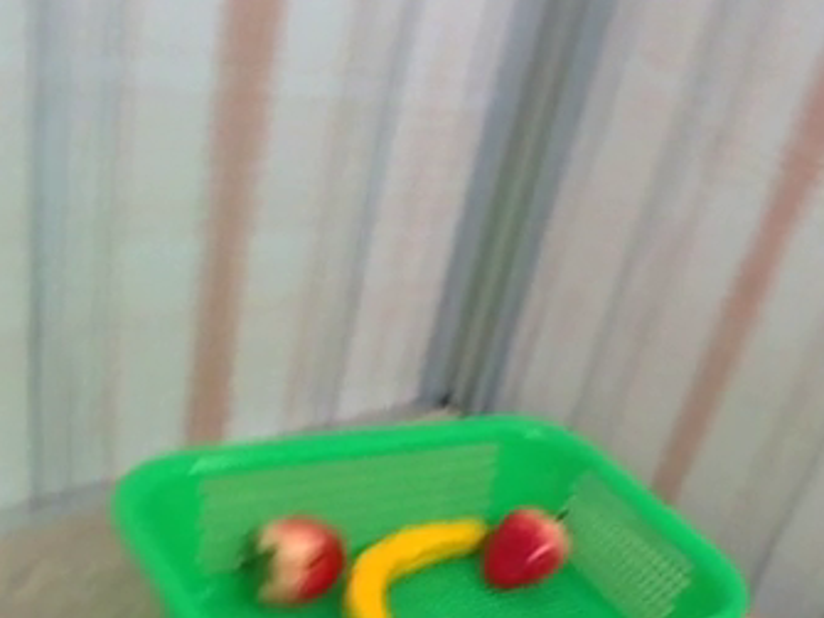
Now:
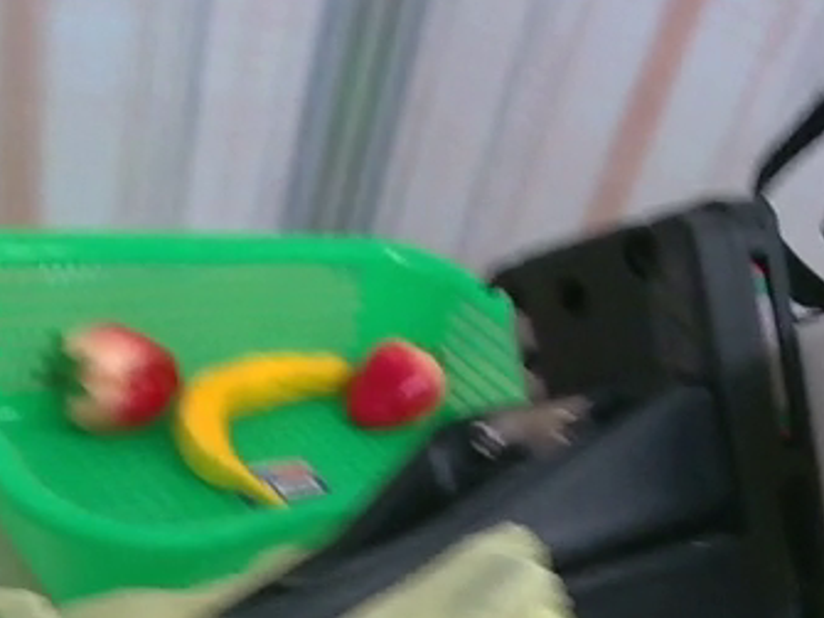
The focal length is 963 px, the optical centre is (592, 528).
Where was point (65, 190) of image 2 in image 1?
[249, 376]
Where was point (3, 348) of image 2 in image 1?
[209, 540]
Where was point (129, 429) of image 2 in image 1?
[304, 603]
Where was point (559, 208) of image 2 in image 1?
[672, 370]
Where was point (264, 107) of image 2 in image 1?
[413, 286]
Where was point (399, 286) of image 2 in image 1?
[530, 456]
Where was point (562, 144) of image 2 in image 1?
[675, 315]
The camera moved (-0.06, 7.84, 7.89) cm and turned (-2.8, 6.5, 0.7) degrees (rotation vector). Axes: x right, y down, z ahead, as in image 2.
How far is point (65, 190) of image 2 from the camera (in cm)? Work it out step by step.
Same point in image 1: (249, 376)
Lens distortion: small
Without the rotation = (249, 376) rotated by (2.8, -6.5, -0.7) degrees = (114, 324)
Disparity in y = 324 - 190 = 134 px
Pixels from centre = 324 - 528 = -204 px
Depth = (focal length * move down - pixels from centre * move ahead) / disparity = (963 * 7.84 - (-204) * 7.89) / 134 = (7549.92 - (-1609.56)) / 134 = 9159.48 / 134 = 68.4 cm
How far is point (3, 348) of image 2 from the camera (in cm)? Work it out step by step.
Same point in image 1: (209, 540)
Lens distortion: small
Without the rotation = (209, 540) rotated by (2.8, -6.5, -0.7) degrees = (76, 498)
Disparity in y = 498 - 348 = 150 px
Pixels from centre = 498 - 528 = -30 px
Depth = (focal length * move down - pixels from centre * move ahead) / disparity = (963 * 7.84 - (-30) * 7.89) / 150 = (7549.92 - (-236.7)) / 150 = 7786.62 / 150 = 51.9 cm
